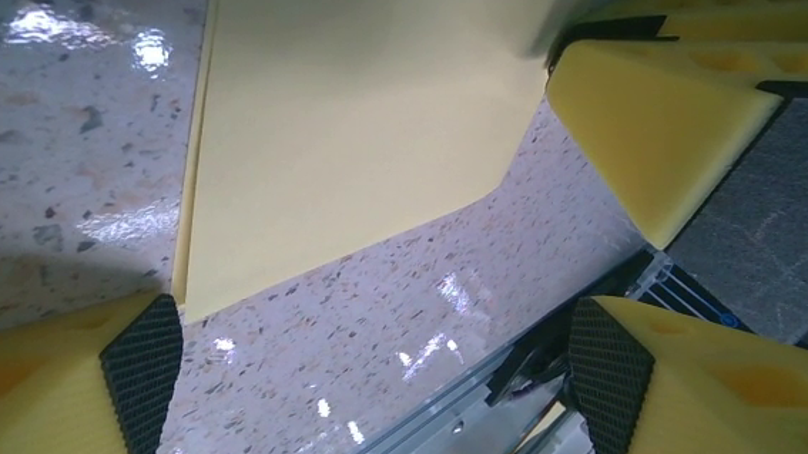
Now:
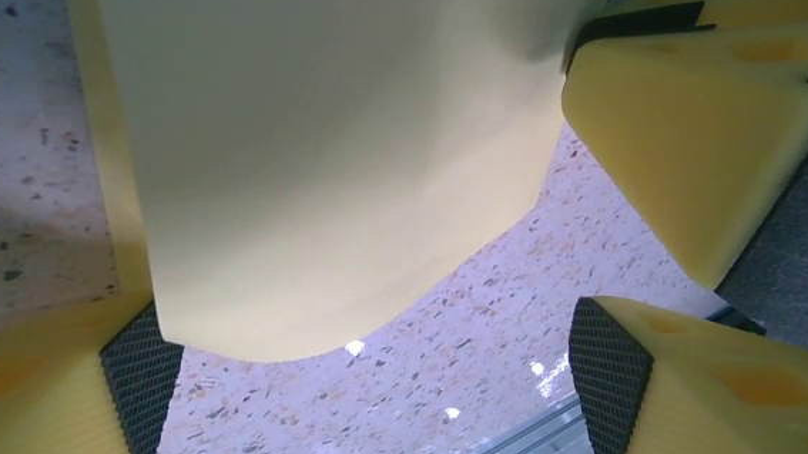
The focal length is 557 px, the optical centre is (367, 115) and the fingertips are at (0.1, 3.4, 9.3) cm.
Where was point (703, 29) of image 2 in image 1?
[668, 39]
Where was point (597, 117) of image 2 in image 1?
[580, 104]
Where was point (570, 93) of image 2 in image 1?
[555, 84]
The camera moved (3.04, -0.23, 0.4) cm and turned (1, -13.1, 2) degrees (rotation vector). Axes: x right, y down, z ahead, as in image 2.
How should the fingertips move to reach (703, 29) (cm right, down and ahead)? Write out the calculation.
In image 1: (668, 39)
Lens distortion: small
Without the rotation = (668, 39) rotated by (-1, 13.1, -2) degrees = (855, 22)
Disparity in x = 855 - 703 = 152 px
Pixels from centre = 855 - 367 = 488 px
Depth = (focal length * move right - pixels from centre * move ahead) / disparity = (557 * 3.04 - 488 * 0.4) / 152 = (1693.28 - 195.2) / 152 = 1498.08 / 152 = 9.9 cm
Right of the camera = (x - centre x) * depth / focal length = (703 - 367) * 9.9 / 557 = 6.0 cm
Down from the camera = (y - centre y) * depth / focal length = (29 - 115) * 9.9 / 557 = -1.5 cm
Offset = (right, down, depth) - fingertips = (6.0, -1.5, 9.9) - (0.1, 3.4, 9.3) = (5.9, -4.9, 0.6) cm
If I closed now, would that point be between the fingertips? no
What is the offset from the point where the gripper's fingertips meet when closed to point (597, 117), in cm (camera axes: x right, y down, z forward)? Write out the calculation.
In image 1: (580, 104)
Lens distortion: small
Without the rotation = (580, 104) rotated by (-1, 13.1, -2) degrees = (743, 102)
Disparity in x = 743 - 597 = 146 px
Pixels from centre = 743 - 367 = 376 px
Depth = (focal length * move right - pixels from centre * move ahead) / disparity = (557 * 3.04 - 376 * 0.4) / 146 = (1693.28 - 150.4) / 146 = 1542.88 / 146 = 10.6 cm
Right of the camera = (x - centre x) * depth / focal length = (597 - 367) * 10.6 / 557 = 4.4 cm
Down from the camera = (y - centre y) * depth / focal length = (117 - 115) * 10.6 / 557 = 0.0 cm
Offset = (right, down, depth) - fingertips = (4.4, 0.0, 10.6) - (0.1, 3.4, 9.3) = (4.3, -3.4, 1.3) cm
If I closed now, would that point be between the fingertips? no
